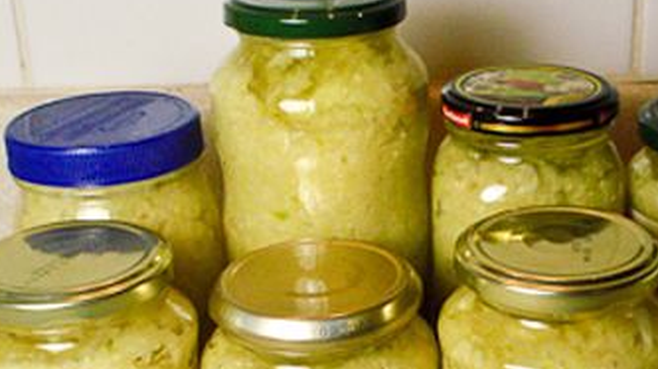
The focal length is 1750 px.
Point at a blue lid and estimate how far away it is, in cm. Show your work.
Pixel: (103, 139)
Edges: (6, 148), (200, 129)
Size in the image = √((200 - 6)² + (148 - 129)²) = 195 px
True size ≈ 7.1 cm
Depth = focal length · true size / size in the image = 1750 · 7.1 / 195 = 63.7 cm
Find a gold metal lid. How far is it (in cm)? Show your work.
Pixel: (315, 296)
Edges: (210, 304), (419, 289)
Size in the image = √((419 - 210)² + (304 - 289)²) = 210 px
True size ≈ 7.1 cm
Depth = focal length · true size / size in the image = 1750 · 7.1 / 210 = 59.2 cm
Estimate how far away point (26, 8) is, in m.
0.735
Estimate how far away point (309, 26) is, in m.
0.615
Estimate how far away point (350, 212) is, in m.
0.642
